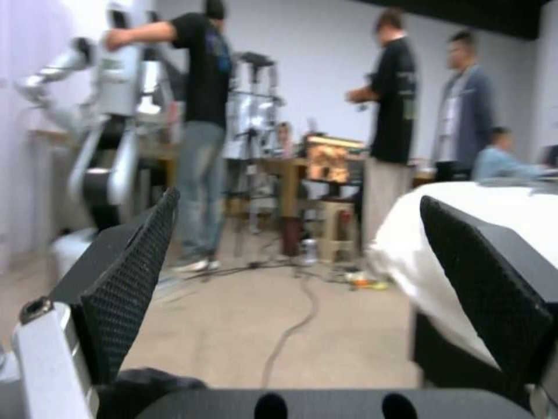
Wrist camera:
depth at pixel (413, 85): 1.9 m
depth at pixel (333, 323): 1.4 m
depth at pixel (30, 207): 1.9 m
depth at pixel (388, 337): 1.3 m
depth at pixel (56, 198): 2.3 m
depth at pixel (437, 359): 0.7 m
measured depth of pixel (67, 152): 2.4 m
